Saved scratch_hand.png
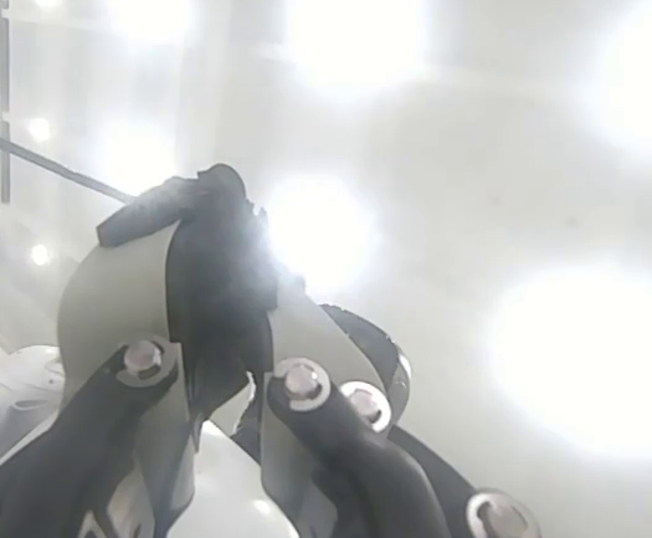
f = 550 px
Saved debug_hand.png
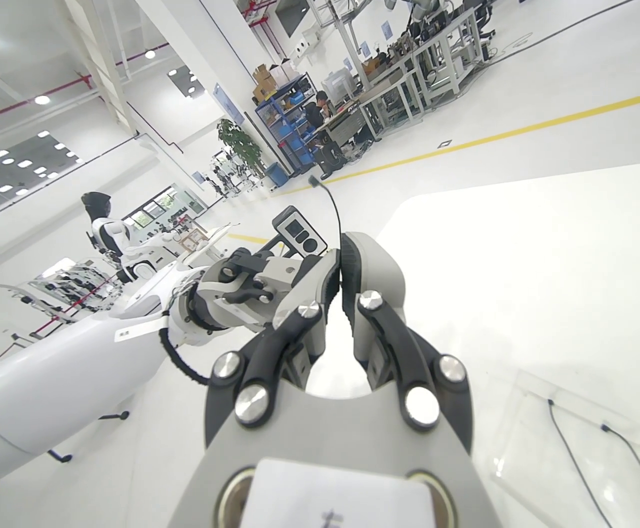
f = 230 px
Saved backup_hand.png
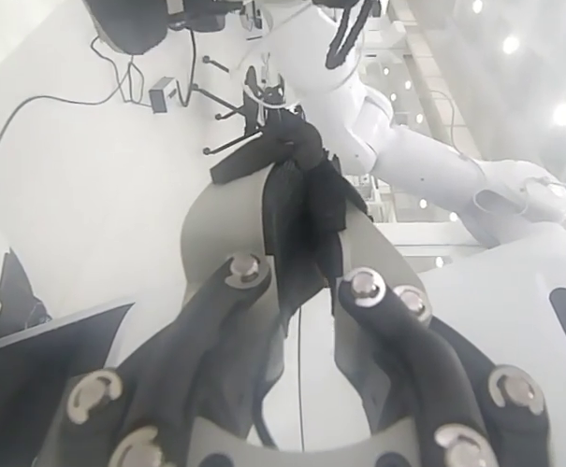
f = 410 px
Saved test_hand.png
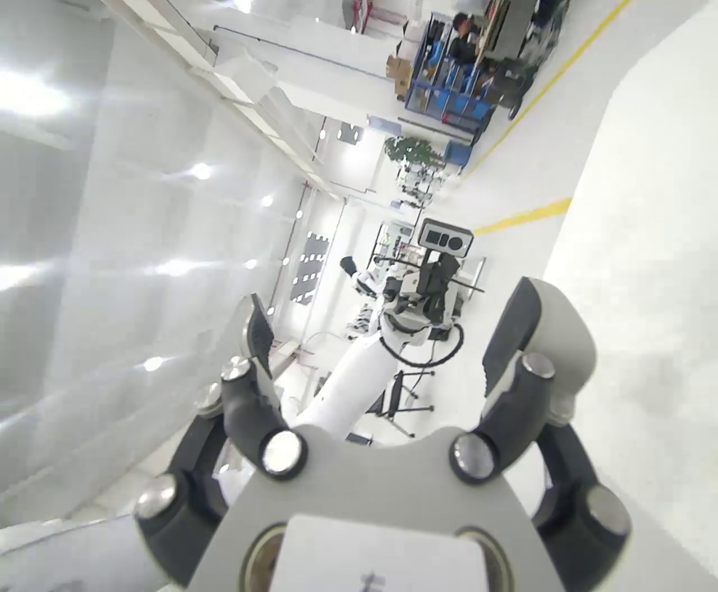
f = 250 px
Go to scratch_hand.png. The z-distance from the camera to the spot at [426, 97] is 12.8 feet.
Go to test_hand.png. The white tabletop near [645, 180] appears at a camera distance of 1.1 feet.
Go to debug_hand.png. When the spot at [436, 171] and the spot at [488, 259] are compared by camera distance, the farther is the spot at [436, 171].
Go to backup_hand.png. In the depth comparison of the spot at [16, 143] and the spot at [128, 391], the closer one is the spot at [128, 391].
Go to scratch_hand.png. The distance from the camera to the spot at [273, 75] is 14.1 feet.
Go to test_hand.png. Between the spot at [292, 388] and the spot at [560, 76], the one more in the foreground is the spot at [560, 76].
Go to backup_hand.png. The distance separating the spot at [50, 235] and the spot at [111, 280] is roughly 1.5 feet.
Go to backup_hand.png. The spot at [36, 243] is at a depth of 4.7 feet.
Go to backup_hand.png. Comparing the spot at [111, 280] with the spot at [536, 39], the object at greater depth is the spot at [536, 39].
